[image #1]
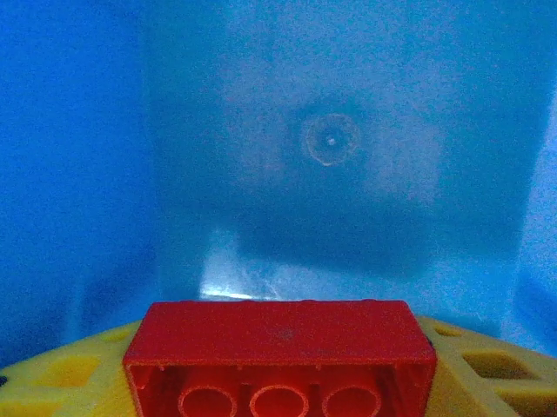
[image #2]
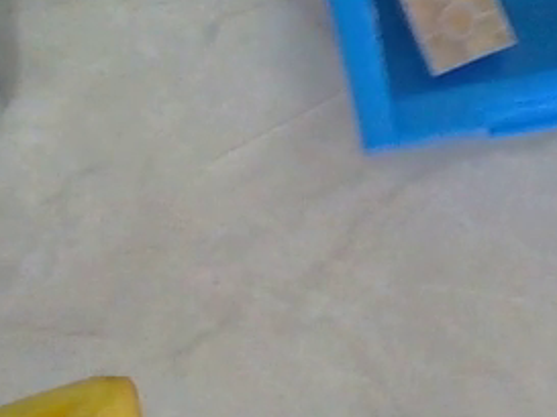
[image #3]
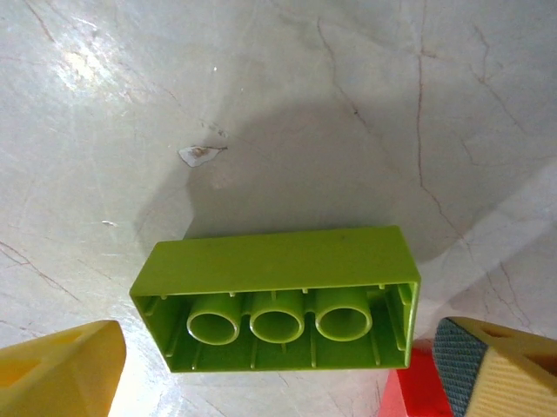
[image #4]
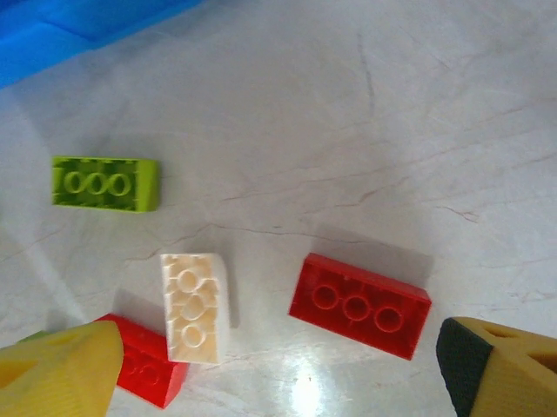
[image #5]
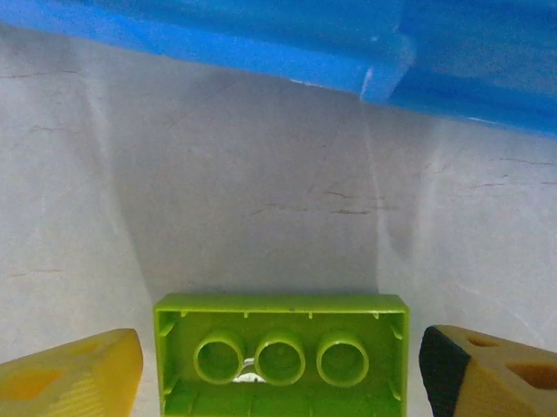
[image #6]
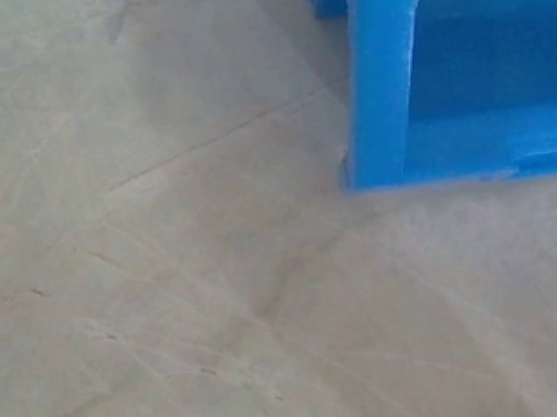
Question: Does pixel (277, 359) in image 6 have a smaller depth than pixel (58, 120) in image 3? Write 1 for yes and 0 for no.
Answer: 0

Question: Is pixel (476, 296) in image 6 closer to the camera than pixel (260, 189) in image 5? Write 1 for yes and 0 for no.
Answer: 0

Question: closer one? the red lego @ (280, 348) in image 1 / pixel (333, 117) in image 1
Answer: the red lego @ (280, 348) in image 1

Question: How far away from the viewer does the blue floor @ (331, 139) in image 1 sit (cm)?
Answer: 11 cm

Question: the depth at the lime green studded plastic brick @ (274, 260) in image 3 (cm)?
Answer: 8 cm

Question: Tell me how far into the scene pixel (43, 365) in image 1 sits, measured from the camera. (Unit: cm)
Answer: 7 cm

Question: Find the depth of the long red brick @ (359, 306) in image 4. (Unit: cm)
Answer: 17 cm

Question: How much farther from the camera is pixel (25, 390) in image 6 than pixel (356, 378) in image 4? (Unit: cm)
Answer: 3 cm

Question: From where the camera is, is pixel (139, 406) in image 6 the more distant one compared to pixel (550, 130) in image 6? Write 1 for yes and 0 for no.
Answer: 1

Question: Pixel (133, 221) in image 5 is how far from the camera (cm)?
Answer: 10 cm

